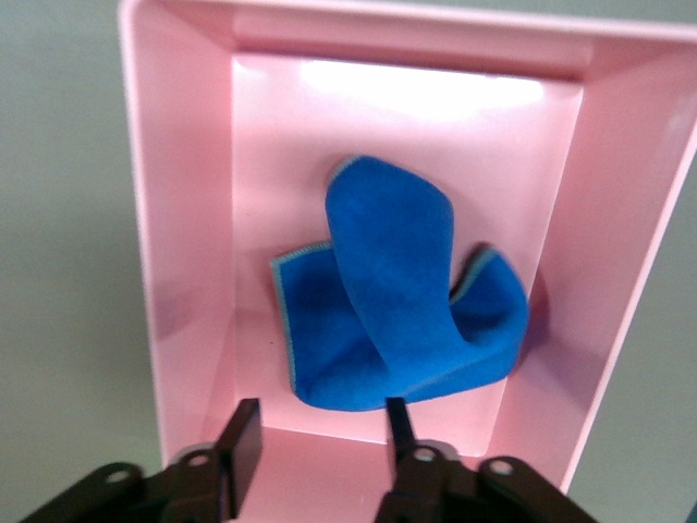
From the camera's point of view, is the cloth near <398, 306> more than 0.49 meters away?
No
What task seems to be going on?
The gripper seems to be either about to pick up a blue cloth from a pink bin or to have just put it there.
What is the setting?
A pink plastic bin sits on a plain grey-green surface.
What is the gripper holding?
Nothing; its jaws look empty
